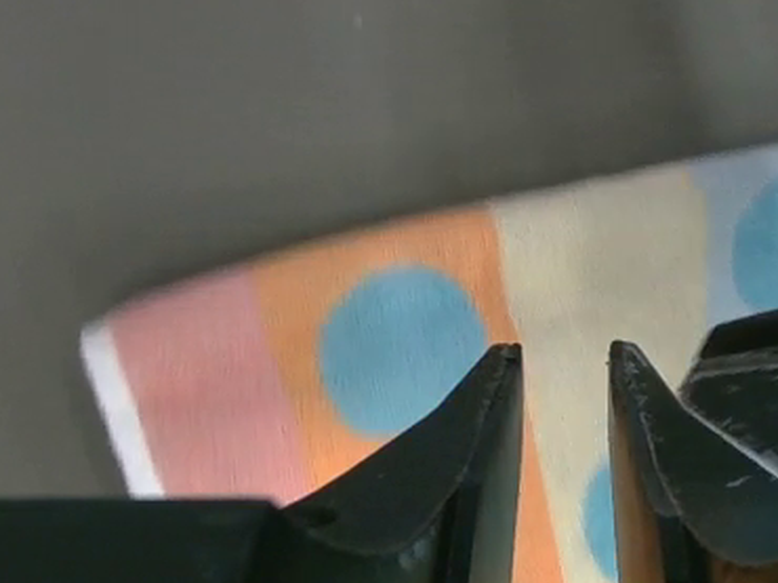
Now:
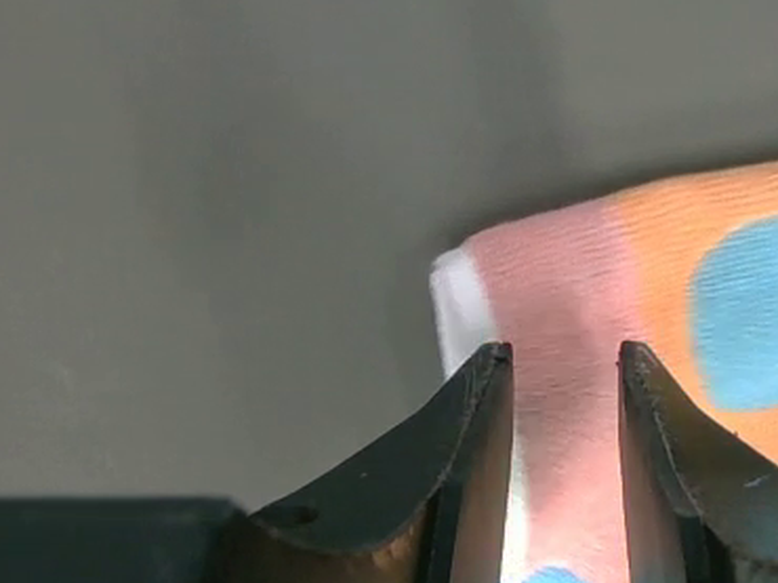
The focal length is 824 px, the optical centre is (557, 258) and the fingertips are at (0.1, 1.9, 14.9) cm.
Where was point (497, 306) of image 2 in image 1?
[145, 363]
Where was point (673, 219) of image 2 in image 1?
[301, 276]
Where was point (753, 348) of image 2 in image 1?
[375, 383]
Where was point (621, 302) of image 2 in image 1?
[255, 352]
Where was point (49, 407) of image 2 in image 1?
out of view
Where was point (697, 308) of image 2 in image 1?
[322, 352]
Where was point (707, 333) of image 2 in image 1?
[333, 373]
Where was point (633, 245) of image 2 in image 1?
[265, 301]
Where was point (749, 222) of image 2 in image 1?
[369, 272]
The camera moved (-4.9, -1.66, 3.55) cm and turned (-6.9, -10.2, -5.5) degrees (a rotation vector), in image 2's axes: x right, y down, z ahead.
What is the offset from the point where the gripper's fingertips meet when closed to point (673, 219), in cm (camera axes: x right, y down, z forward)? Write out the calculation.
Same point in image 1: (301, 276)
Lens distortion: small
Without the rotation = (301, 276) rotated by (6.9, 10.2, 5.5) degrees = (458, 161)
Disparity in x = 458 - 673 = -215 px
Pixels from centre = 458 - 557 = -99 px
Depth = (focal length * move right - pixels from centre * move ahead) / disparity = (824 * (-4.9) - (-99) * 3.55) / (-215) = (-4037.6 - (-351.45)) / (-215) = -3686.15 / (-215) = 17.1 cm
Right of the camera = (x - centre x) * depth / focal length = (673 - 557) * 17.1 / 824 = 2.4 cm
Down from the camera = (y - centre y) * depth / focal length = (219 - 258) * 17.1 / 824 = -0.8 cm
From the fingertips = (right, down, depth) - fingertips = (2.4, -0.8, 17.1) - (0.1, 1.9, 14.9) = (2.3, -2.7, 2.2) cm
Between the fingers? no
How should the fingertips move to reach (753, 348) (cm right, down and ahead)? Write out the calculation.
Same point in image 1: (375, 383)
Lens distortion: small
Without the rotation = (375, 383) rotated by (6.9, 10.2, 5.5) degrees = (520, 271)
Disparity in x = 520 - 753 = -233 px
Pixels from centre = 520 - 557 = -37 px
Depth = (focal length * move right - pixels from centre * move ahead) / disparity = (824 * (-4.9) - (-37) * 3.55) / (-233) = (-4037.6 - (-131.35)) / (-233) = -3906.25 / (-233) = 16.8 cm
Right of the camera = (x - centre x) * depth / focal length = (753 - 557) * 16.8 / 824 = 4.0 cm
Down from the camera = (y - centre y) * depth / focal length = (348 - 258) * 16.8 / 824 = 1.8 cm
From the fingertips = (right, down, depth) - fingertips = (4.0, 1.8, 16.8) - (0.1, 1.9, 14.9) = (3.9, -0.1, 1.9) cm
Between the fingers? maybe
